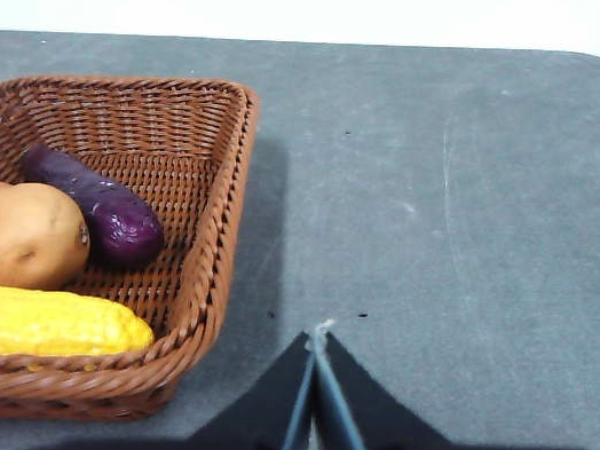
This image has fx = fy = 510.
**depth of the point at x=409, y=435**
approximately 3.1in

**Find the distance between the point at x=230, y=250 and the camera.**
approximately 9.6in

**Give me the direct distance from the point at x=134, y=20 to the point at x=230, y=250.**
approximately 22.5in

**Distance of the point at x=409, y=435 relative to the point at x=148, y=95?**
approximately 14.7in

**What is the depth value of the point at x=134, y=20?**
approximately 27.8in

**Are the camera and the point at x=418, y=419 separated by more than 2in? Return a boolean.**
true

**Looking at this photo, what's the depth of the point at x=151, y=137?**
approximately 16.3in

